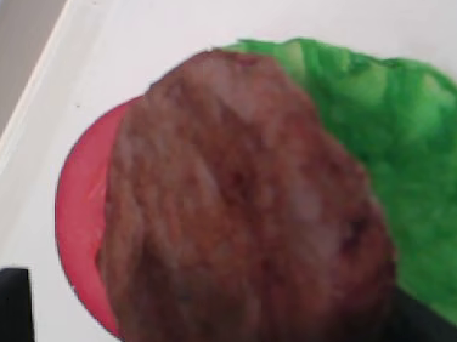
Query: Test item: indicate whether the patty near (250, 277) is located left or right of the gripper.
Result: right
